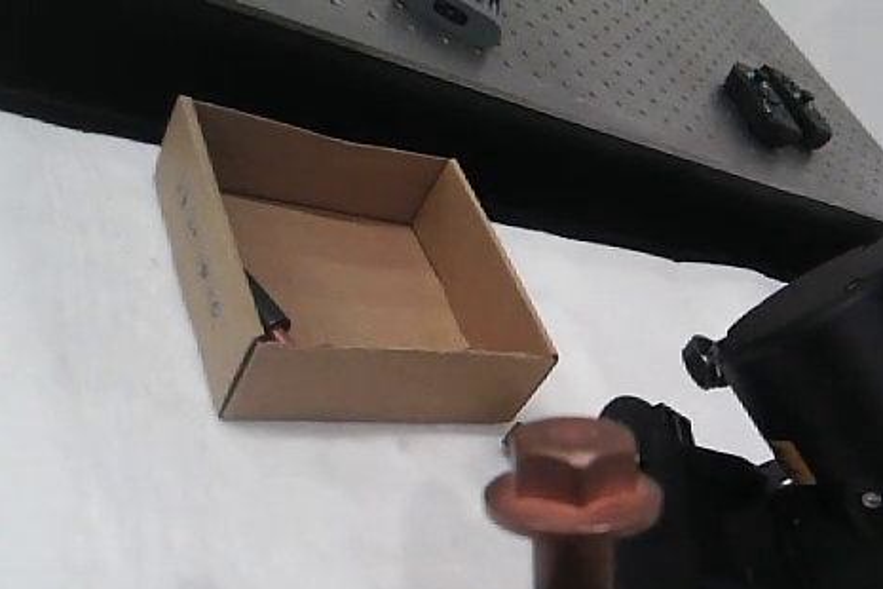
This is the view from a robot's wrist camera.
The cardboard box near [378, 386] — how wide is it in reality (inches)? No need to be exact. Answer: 6in
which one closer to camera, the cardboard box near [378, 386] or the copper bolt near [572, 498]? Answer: The copper bolt
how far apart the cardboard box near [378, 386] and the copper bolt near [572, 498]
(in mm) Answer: 320mm
